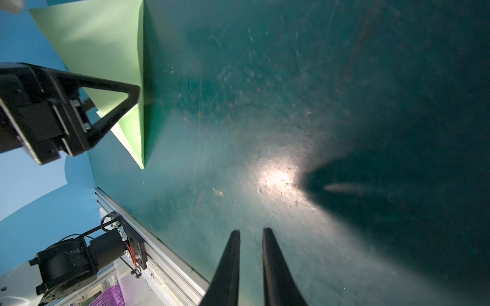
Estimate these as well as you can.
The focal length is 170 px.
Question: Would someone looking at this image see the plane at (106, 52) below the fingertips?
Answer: no

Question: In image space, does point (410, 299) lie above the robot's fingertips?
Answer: no

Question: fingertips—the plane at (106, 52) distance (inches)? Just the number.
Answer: 9.7

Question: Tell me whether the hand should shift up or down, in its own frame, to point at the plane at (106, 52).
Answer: up

